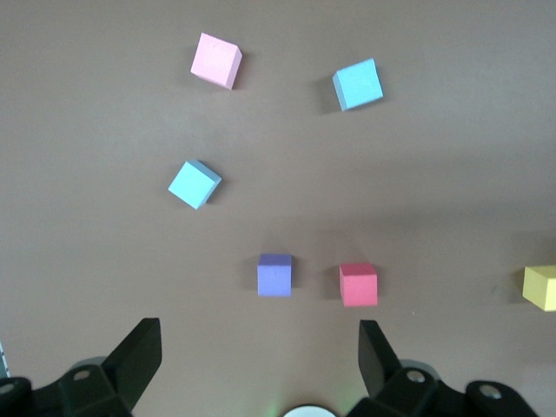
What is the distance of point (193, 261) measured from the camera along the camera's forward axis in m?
0.672

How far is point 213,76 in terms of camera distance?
0.541 m

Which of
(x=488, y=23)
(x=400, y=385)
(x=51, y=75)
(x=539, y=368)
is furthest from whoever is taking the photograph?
(x=539, y=368)

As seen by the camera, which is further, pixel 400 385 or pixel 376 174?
pixel 376 174

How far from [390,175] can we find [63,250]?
662 millimetres

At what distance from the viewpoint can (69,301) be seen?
701mm

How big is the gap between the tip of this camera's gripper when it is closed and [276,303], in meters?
0.535

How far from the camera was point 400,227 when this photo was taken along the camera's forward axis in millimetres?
642

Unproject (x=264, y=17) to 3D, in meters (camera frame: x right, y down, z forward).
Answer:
(-0.028, -0.333, 0.573)

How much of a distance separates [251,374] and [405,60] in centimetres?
68.9

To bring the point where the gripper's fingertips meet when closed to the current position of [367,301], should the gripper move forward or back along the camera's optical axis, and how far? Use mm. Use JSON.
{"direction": "forward", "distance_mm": 447}

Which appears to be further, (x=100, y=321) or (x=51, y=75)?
(x=100, y=321)

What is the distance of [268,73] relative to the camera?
1.943 ft

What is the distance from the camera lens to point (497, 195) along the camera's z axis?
62.2 centimetres

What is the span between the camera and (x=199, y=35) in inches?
22.95

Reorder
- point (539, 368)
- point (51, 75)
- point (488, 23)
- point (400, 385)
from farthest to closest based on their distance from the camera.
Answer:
point (539, 368), point (51, 75), point (488, 23), point (400, 385)

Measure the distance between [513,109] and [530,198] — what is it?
0.169 meters

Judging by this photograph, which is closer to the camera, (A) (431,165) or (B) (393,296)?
(A) (431,165)

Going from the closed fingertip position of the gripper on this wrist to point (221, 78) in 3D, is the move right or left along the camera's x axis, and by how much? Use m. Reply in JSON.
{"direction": "left", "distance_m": 0.084}

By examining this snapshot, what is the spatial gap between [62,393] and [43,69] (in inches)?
27.49

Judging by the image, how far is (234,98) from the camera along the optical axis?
60.3cm

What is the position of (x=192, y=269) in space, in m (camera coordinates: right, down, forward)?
(-0.177, 0.115, 0.676)

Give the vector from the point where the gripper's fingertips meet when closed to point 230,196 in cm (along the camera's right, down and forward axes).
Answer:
(-8.5, -9.2, 47.7)

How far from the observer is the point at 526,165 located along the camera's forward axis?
60.9 cm

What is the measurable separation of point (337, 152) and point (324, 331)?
365 millimetres

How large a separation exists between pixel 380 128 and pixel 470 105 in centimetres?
16.2

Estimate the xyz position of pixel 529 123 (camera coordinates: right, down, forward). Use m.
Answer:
(0.443, -0.157, 0.593)
